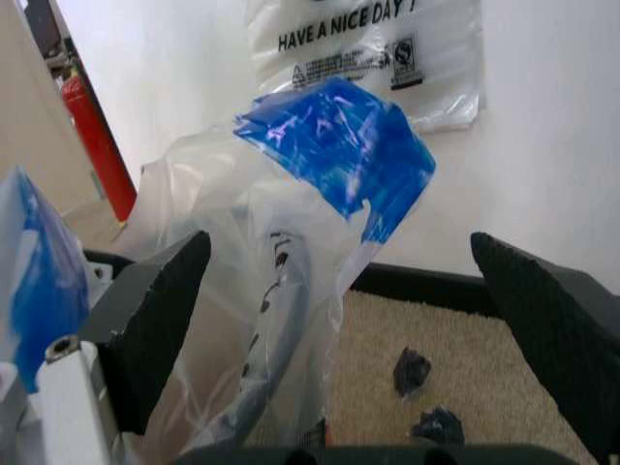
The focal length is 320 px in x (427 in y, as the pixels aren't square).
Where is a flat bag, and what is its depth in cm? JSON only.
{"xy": [378, 49], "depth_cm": 38.3}
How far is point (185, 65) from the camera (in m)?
0.615
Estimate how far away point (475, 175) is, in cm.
40.1
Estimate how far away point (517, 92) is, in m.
0.342
